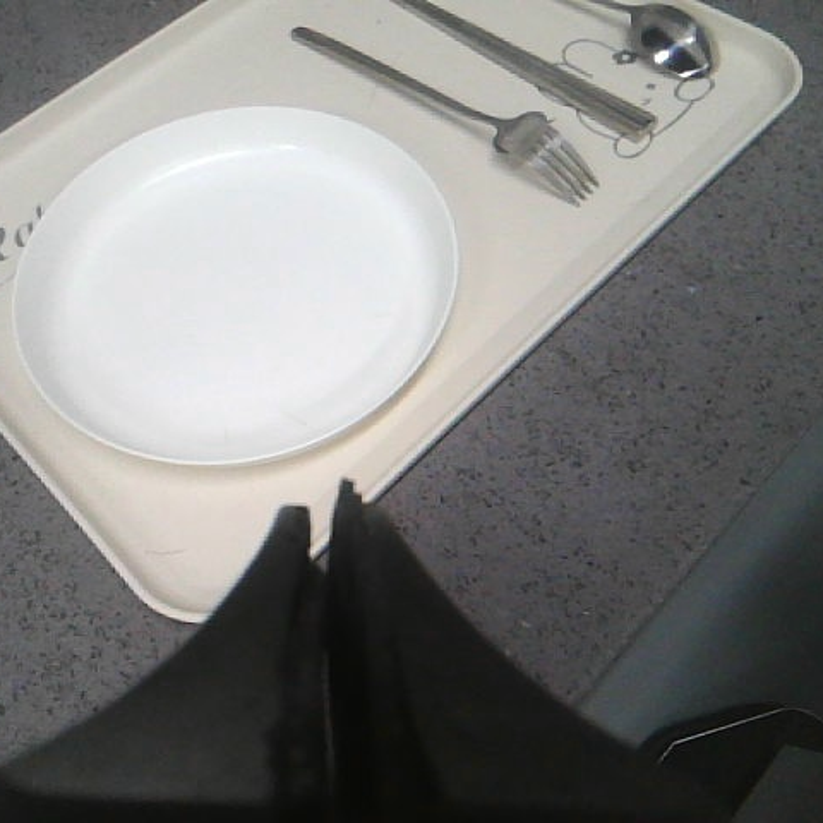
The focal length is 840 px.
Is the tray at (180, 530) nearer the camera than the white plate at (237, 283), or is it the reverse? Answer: tray
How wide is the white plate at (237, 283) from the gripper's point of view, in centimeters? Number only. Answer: 18.6
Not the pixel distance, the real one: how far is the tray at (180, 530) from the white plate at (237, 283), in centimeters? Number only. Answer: 11.4
